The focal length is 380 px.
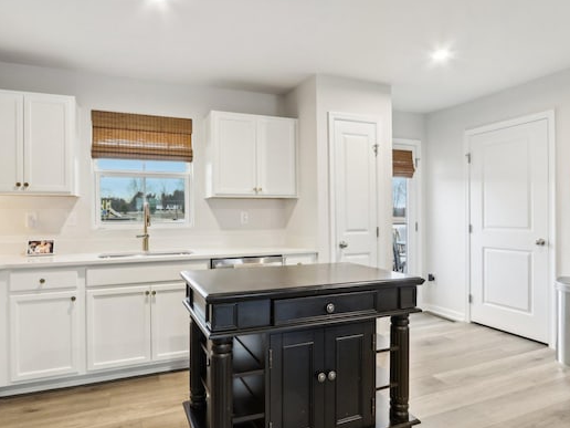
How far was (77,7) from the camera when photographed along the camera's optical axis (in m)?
2.27

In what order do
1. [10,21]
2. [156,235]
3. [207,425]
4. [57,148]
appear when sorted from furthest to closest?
1. [156,235]
2. [57,148]
3. [10,21]
4. [207,425]

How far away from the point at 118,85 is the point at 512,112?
12.8ft

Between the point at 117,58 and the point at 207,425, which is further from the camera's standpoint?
the point at 117,58

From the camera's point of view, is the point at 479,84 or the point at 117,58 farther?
the point at 479,84

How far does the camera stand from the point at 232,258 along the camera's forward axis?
10.3 feet

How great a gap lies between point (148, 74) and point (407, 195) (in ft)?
11.1

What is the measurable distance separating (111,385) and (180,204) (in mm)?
1677

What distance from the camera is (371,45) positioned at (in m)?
2.97

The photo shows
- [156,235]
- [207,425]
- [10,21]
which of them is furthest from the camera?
[156,235]

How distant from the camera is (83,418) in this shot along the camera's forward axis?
225 cm

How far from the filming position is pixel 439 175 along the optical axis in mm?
4831

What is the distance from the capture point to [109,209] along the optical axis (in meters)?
3.37

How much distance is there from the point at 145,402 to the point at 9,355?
978mm

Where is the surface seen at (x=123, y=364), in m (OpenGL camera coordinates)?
(-1.22, -1.13, -2.75)

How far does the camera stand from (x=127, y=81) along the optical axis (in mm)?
3404

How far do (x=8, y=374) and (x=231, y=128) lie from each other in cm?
256

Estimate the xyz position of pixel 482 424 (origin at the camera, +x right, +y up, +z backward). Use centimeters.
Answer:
(117, -125, -232)

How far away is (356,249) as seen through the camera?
366 cm

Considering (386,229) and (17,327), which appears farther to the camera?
(386,229)

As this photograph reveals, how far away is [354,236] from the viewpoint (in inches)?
144

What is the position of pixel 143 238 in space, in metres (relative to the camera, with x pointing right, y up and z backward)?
(-1.30, -0.22, -3.37)

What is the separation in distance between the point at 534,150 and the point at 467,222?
40.1 inches
